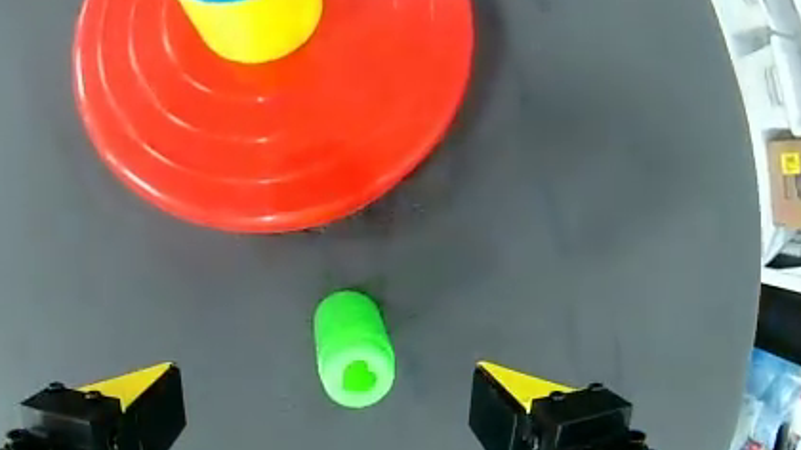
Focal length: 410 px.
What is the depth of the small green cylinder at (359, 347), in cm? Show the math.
Actual size ≈ 2.2 cm
Endpoints: (318, 353), (389, 344)
Size in the image = √((389 - 318)² + (353 - 344)²) = 72 px
Distance from the camera = focal length · actual size / size in the image = 410 · 2.2 / 72 = 12.5 cm
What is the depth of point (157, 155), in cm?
13.4
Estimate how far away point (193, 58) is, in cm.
13.3
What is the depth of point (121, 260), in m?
0.160
